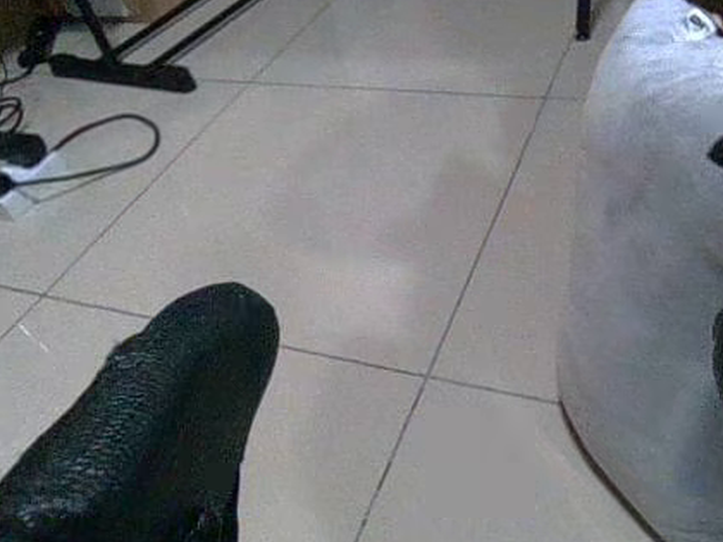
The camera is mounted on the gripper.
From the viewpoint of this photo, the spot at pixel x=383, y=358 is 31 in away.
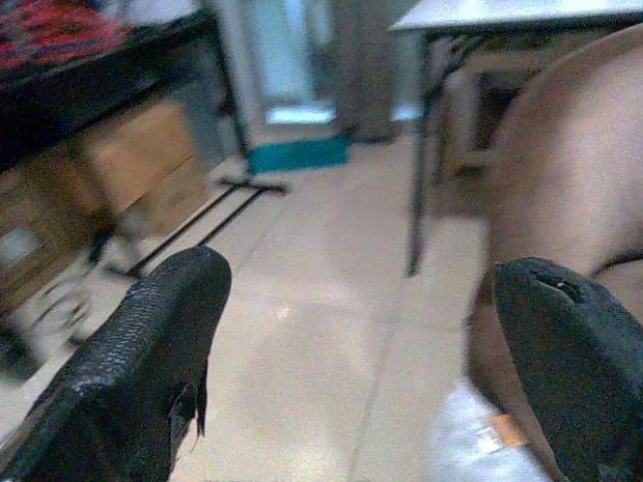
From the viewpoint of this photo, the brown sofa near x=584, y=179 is 23 in away.
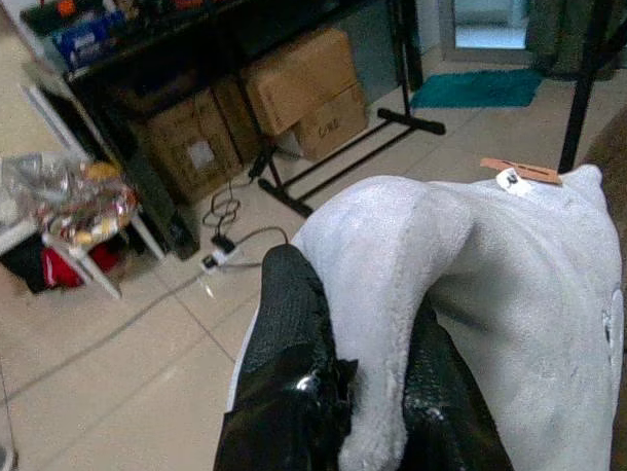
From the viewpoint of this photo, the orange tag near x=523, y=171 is 8 in away.
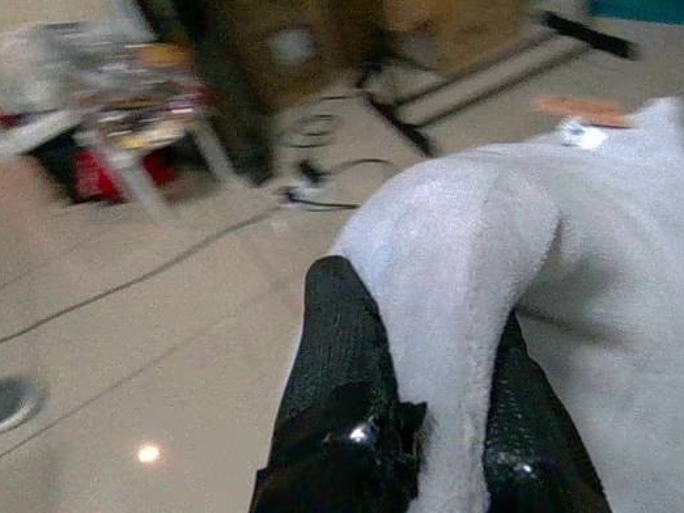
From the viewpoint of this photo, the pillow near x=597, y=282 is 4 in away.
